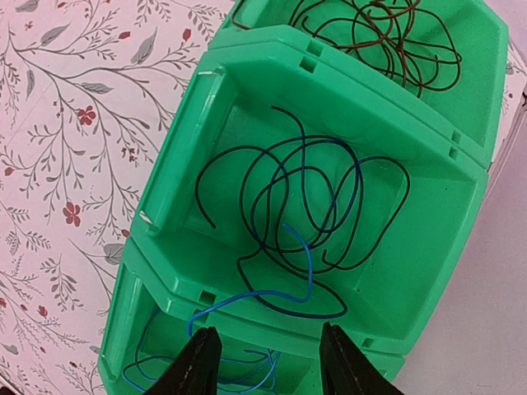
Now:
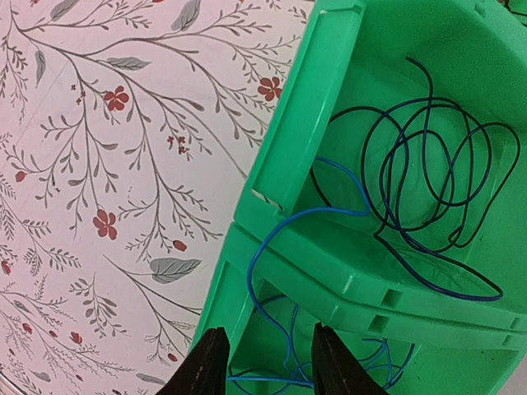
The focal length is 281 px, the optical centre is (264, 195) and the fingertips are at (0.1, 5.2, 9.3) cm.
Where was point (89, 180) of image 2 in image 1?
[62, 178]
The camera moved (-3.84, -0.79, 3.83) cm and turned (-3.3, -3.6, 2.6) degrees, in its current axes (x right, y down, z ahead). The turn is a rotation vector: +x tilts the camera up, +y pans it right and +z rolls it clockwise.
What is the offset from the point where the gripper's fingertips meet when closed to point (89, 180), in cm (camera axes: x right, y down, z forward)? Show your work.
In image 1: (62, 178)
Lens distortion: too large to triangulate
Depth ≈ 14.8 cm
Right of the camera ≈ -10.7 cm
Down from the camera ≈ -0.9 cm
From the fingertips = (right, down, depth) - fingertips = (-10.7, -0.9, 14.8) - (0.1, 5.2, 9.3) = (-10.8, -6.1, 5.5) cm
Between the fingers? no
